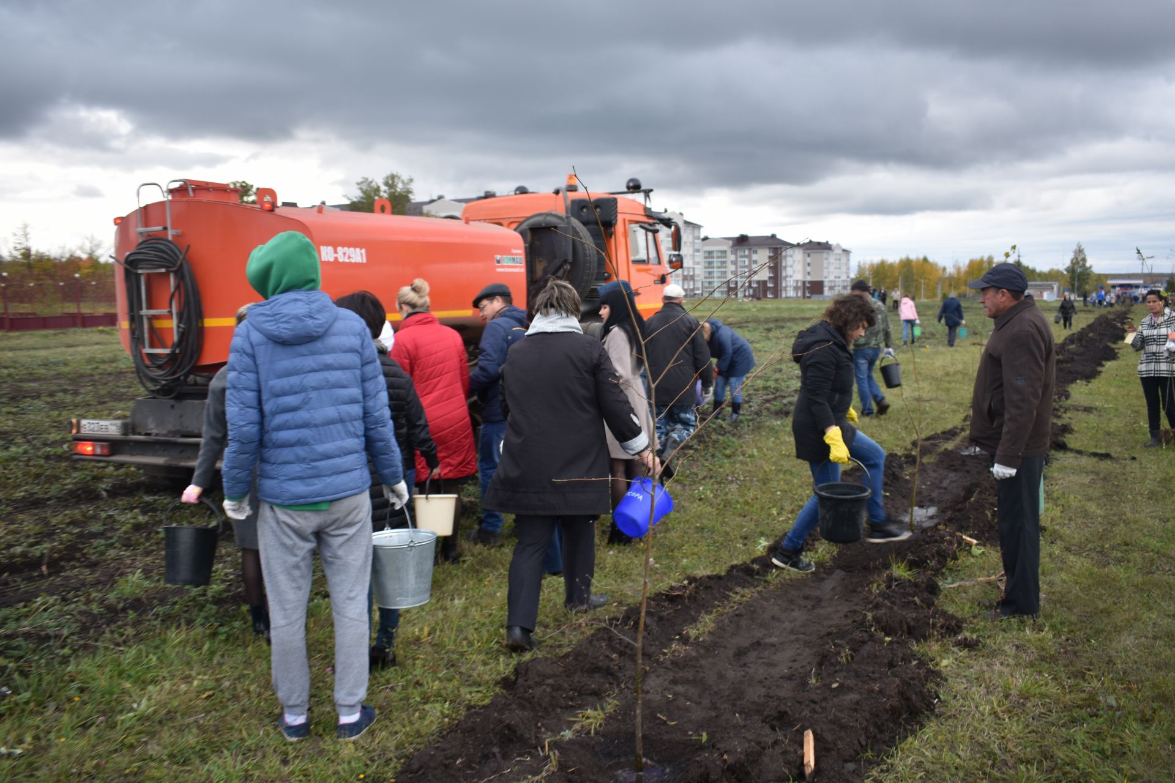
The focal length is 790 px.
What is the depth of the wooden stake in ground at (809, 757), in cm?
313.3
